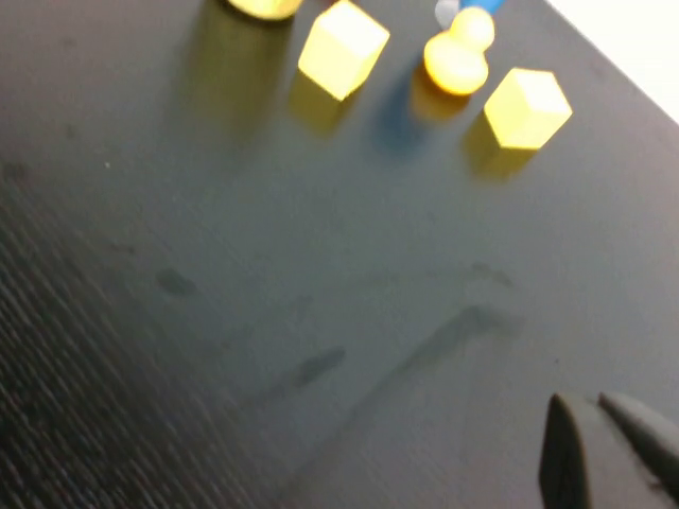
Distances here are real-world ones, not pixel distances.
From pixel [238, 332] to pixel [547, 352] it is 0.18 m.
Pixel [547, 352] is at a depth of 0.37 m.
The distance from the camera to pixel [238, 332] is 0.30 m.
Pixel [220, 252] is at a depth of 0.32 m.
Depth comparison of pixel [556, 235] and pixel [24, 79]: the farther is pixel [556, 235].
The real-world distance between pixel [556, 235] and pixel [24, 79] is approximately 0.33 m.
